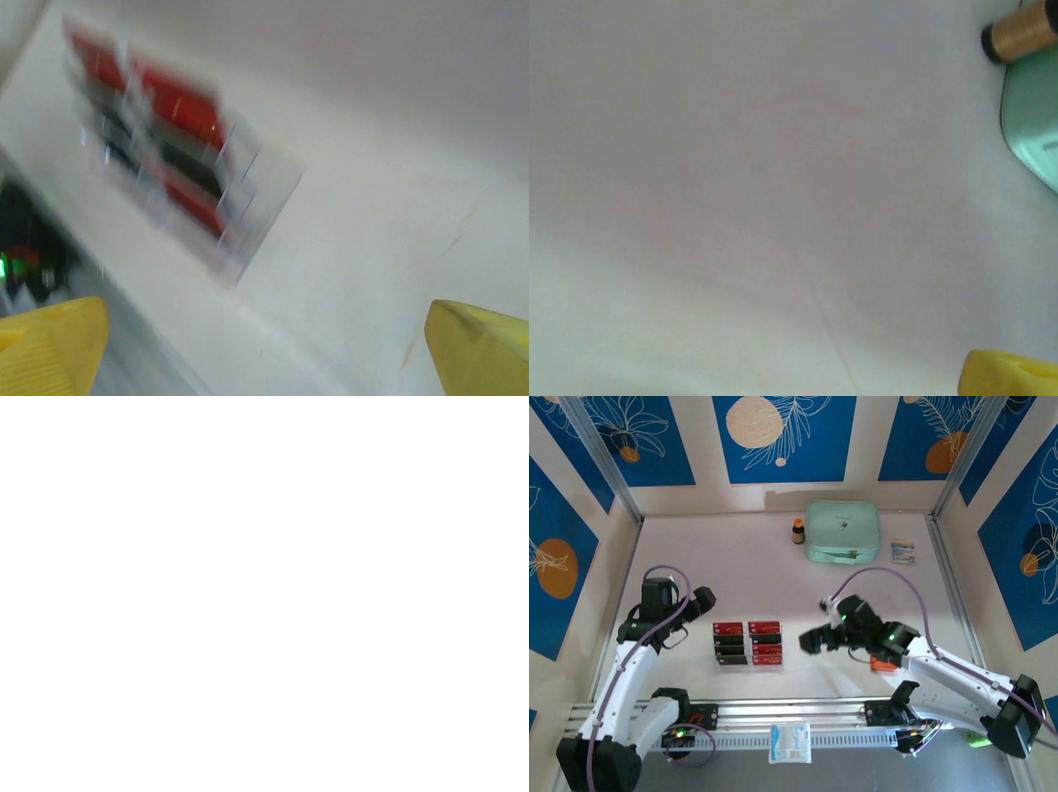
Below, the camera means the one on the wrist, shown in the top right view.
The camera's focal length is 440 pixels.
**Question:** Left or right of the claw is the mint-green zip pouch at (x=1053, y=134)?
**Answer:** right

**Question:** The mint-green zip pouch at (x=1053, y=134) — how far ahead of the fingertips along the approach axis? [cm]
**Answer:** 32.0 centimeters

